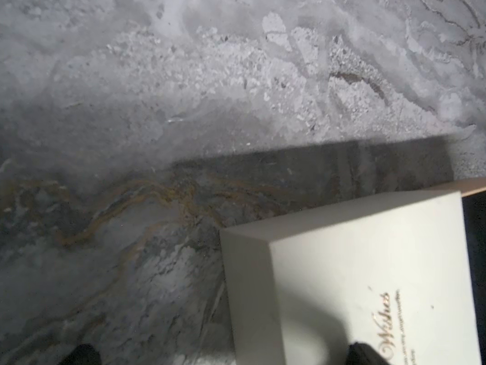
[INFO] lateral correction for the mid-table drawer-style jewelry box at pixel (x=359, y=263) (cm; count left as positive): -4.3
[INFO] EE-frame vertical error the mid-table drawer-style jewelry box at pixel (x=359, y=263) (cm; positive means up): +2.6
